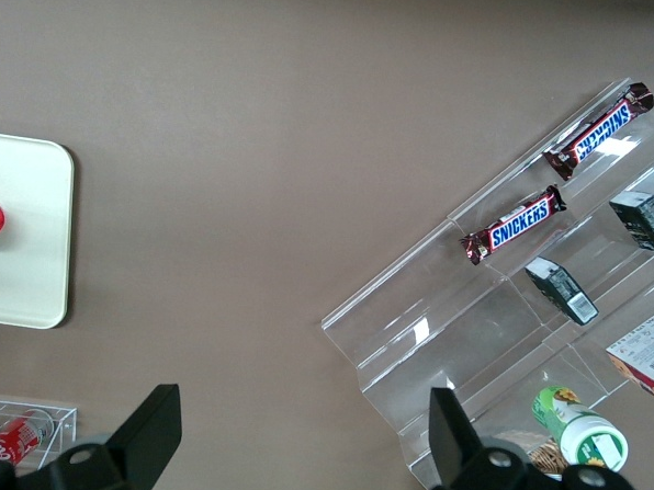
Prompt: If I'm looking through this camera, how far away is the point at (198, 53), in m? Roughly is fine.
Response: approx. 0.57 metres

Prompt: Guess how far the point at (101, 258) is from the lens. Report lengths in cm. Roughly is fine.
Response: approx. 62 centimetres

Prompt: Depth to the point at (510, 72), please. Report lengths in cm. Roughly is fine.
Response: approx. 56 centimetres

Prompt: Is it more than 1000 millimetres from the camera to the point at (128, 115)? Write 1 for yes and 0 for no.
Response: 0

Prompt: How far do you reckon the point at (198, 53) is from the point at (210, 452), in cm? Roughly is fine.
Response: approx. 56 centimetres

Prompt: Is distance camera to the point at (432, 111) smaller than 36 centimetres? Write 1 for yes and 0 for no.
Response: 0

